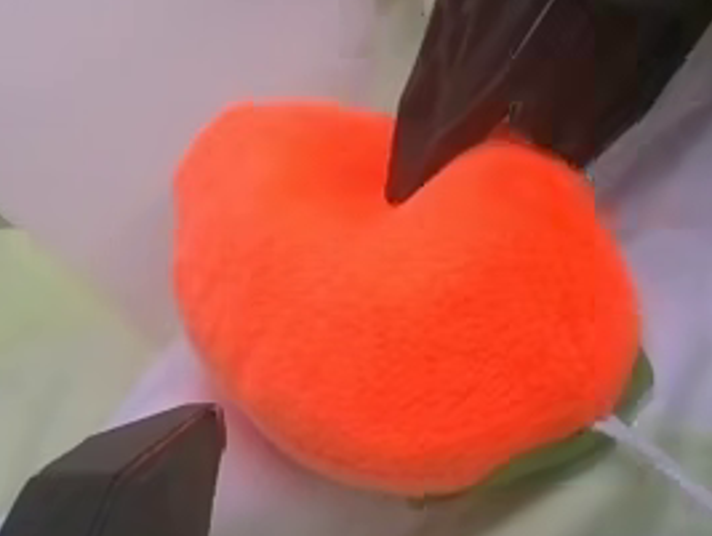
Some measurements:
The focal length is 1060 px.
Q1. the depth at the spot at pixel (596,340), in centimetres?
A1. 16.1 cm

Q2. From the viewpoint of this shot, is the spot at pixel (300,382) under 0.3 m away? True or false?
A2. true

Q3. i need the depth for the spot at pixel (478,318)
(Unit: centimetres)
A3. 15.7 cm

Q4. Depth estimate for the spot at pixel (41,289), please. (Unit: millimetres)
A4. 236 mm

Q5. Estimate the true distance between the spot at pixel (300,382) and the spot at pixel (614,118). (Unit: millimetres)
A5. 76 mm

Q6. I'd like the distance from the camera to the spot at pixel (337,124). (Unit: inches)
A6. 7.5 in

